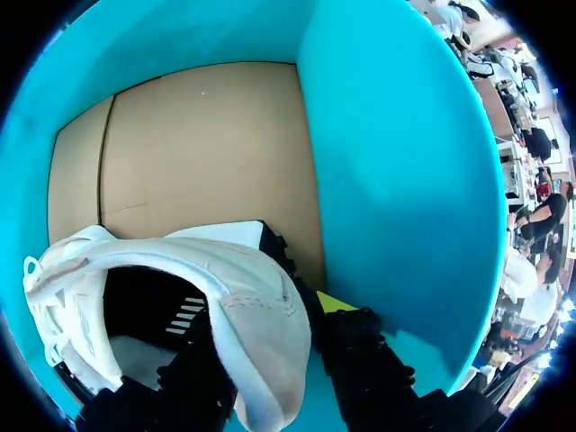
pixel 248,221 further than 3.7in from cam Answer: yes
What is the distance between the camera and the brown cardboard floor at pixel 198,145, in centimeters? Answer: roughly 13.7cm
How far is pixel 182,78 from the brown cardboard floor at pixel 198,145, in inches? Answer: roughly 3.4in
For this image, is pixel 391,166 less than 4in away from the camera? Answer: yes
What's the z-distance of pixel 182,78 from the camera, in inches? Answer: roughly 5.1in
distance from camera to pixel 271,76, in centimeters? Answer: roughly 14.7cm
